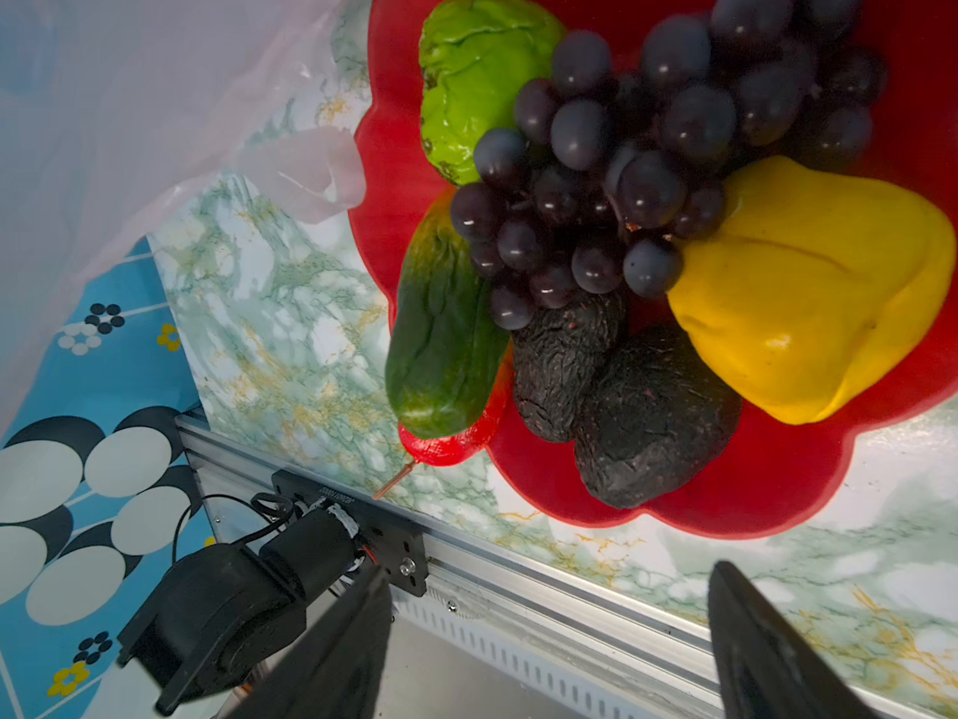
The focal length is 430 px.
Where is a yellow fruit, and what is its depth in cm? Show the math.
Position in the image: (806, 297)
Edges: (722, 224), (911, 348)
Apparent size = √((911 − 722)² + (348 − 224)²) = 226 px
True size ≈ 6.3 cm
Depth = focal length × true size ÷ apparent size = 430 × 6.3 ÷ 226 = 12.0 cm
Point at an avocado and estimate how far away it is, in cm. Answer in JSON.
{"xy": [660, 410], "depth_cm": 16.2}
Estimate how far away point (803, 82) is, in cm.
11.1
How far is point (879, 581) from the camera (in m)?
0.202
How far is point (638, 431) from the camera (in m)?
0.162
